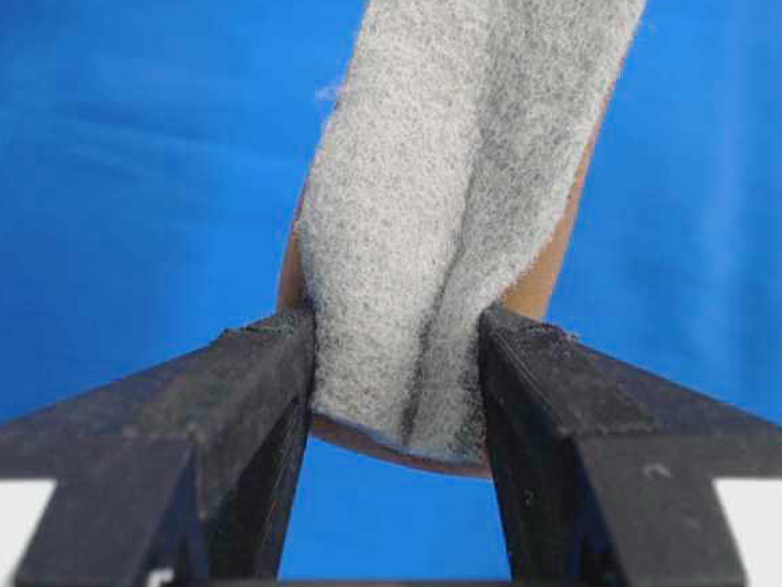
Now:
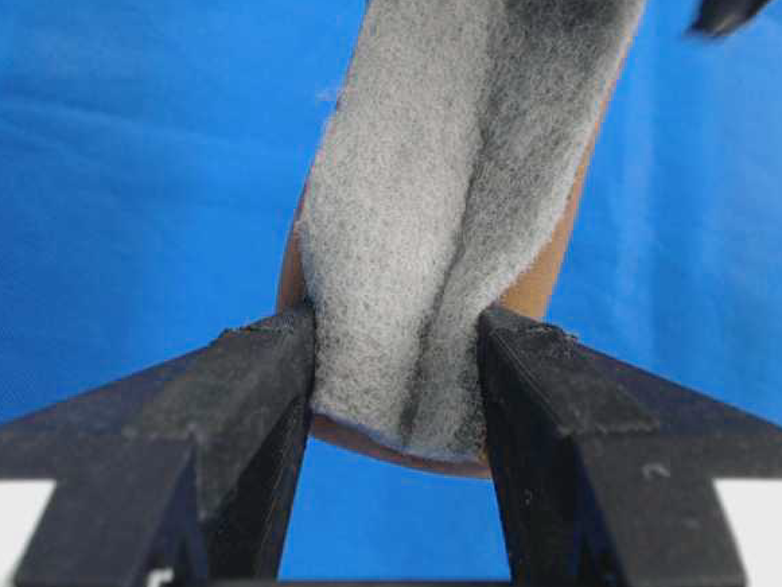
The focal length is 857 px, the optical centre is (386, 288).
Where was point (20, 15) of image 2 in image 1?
[123, 43]
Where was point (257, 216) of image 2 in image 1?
hidden
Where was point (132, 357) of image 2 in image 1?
hidden
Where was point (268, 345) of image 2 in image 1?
on the gripper
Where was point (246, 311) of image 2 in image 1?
hidden
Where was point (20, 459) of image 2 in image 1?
on the gripper
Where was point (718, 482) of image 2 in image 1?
on the gripper
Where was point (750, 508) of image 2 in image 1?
on the gripper
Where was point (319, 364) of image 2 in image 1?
moved
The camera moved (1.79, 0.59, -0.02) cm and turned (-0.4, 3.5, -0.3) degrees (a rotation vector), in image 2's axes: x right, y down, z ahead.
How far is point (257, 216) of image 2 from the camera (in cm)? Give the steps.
Match in image 1: hidden, so can't triangulate
Depth by eye: about 31.3 cm
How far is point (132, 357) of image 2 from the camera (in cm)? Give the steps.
Match in image 1: hidden, so can't triangulate
Depth by eye: about 29.4 cm
